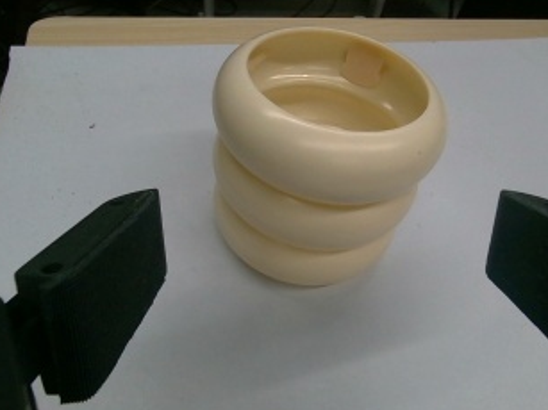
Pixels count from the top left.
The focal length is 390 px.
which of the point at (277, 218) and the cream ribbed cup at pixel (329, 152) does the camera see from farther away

The point at (277, 218), by depth.

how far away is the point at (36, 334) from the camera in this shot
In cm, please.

Close to 6.5 cm.

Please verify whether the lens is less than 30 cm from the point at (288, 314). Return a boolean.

True

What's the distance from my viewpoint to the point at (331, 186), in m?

0.140 m or so.

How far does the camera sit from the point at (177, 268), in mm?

It's roughly 213 mm from the lens.

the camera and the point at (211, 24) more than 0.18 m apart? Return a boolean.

True

